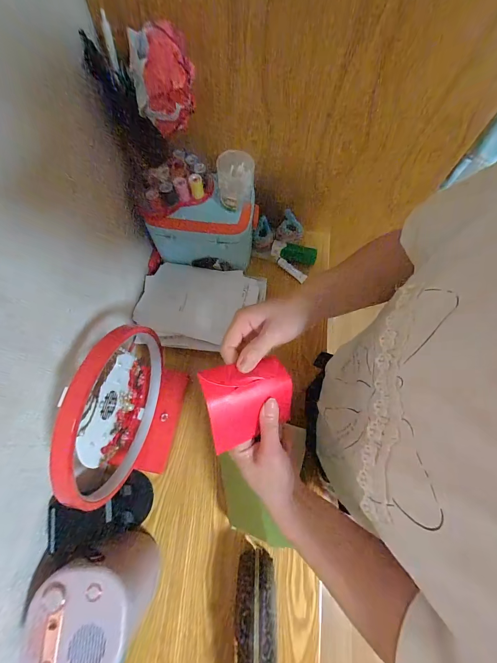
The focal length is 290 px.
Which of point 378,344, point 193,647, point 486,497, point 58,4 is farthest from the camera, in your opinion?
point 193,647

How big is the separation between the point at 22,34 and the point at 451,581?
0.720 m

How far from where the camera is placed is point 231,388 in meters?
0.264

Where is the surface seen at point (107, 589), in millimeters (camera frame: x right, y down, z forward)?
(-170, 312, 344)

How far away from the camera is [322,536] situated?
0.930 feet

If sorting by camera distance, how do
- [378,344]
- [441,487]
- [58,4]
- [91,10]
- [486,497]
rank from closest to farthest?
[486,497] → [441,487] → [378,344] → [58,4] → [91,10]

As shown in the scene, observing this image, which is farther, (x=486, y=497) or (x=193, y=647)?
(x=193, y=647)

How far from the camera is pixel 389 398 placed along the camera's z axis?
0.879ft

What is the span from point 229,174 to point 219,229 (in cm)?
9.5

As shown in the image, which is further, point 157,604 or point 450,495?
point 157,604

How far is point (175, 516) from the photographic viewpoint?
517mm

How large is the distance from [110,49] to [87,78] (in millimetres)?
59

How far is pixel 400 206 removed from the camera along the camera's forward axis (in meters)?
0.632

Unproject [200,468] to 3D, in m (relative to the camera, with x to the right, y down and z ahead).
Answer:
(-0.093, 0.265, 0.553)

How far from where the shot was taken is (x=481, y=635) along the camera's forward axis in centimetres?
17.0

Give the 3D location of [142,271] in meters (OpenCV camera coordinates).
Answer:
(-0.248, -0.139, 0.665)

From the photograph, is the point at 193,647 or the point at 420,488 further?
the point at 193,647

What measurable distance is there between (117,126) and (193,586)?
760 millimetres

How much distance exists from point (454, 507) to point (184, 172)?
0.579 metres

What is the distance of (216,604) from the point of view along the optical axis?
0.471 metres

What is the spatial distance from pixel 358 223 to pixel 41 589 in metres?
0.818

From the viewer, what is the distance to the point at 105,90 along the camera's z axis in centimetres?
41.2

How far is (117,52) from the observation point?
0.368m
